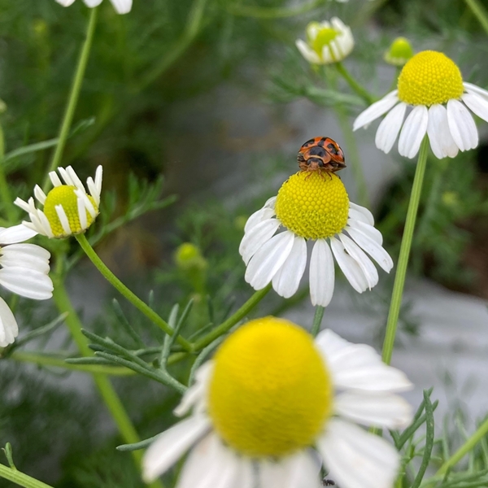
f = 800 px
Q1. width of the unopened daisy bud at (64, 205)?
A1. about 1.1 centimeters

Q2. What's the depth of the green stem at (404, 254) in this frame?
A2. about 10.4 centimeters

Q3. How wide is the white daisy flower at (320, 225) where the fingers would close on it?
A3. about 1.9 centimeters

